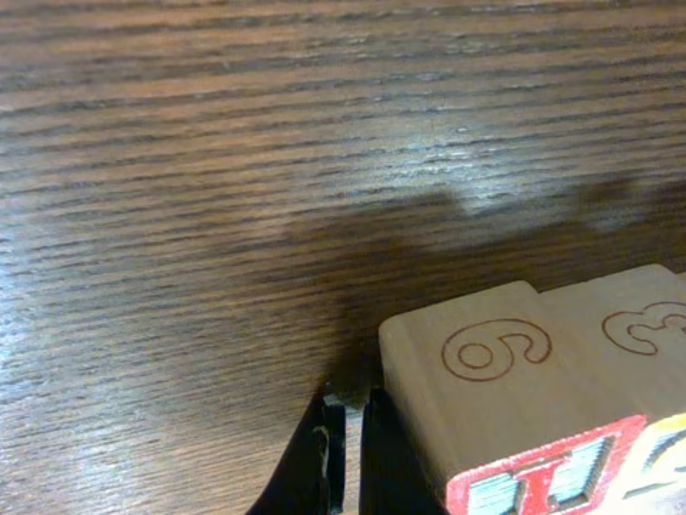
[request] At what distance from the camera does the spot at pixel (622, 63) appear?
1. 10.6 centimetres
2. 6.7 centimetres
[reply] 2.
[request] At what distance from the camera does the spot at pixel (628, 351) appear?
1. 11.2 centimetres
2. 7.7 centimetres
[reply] 2.
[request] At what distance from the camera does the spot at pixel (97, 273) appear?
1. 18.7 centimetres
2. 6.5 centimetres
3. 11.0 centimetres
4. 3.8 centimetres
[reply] 2.
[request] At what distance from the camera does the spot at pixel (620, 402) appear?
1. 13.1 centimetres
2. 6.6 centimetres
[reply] 2.
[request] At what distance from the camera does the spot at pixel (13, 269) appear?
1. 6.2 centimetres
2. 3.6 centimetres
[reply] 1.
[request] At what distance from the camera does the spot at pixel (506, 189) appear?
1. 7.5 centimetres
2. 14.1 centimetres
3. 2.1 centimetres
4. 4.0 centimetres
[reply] 1.
